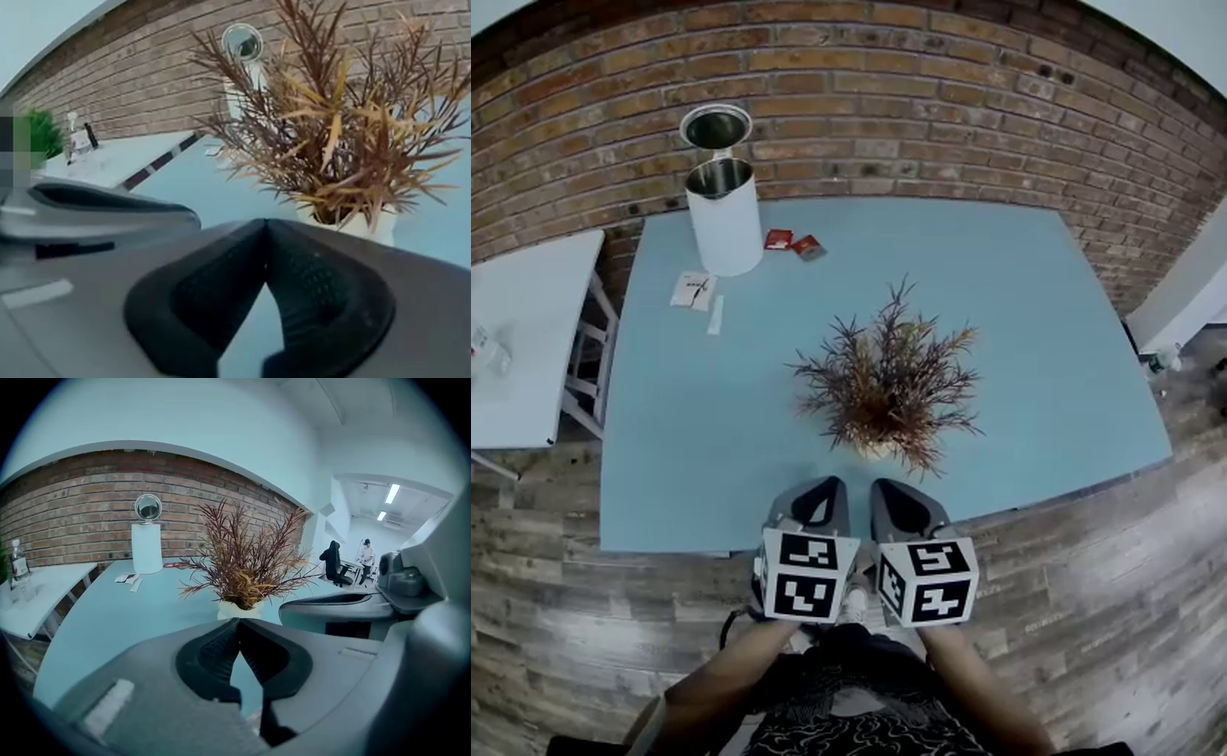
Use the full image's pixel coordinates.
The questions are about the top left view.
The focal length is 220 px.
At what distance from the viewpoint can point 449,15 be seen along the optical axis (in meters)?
0.31

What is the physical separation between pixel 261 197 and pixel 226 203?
6.5 centimetres

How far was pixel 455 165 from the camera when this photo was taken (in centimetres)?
27.8

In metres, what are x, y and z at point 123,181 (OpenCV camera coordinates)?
(-0.369, -0.009, 0.717)

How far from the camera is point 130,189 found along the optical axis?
745mm

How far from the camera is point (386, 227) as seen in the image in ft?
0.64

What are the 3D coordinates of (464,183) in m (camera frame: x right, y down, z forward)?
(0.344, 0.022, 0.242)

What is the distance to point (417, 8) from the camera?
34.0 centimetres

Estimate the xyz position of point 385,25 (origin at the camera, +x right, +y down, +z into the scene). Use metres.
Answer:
(0.414, -0.420, 0.398)

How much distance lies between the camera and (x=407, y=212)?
258 mm

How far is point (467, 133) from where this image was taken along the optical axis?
32.7 centimetres

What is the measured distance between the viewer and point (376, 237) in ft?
0.64

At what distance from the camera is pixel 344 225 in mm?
181
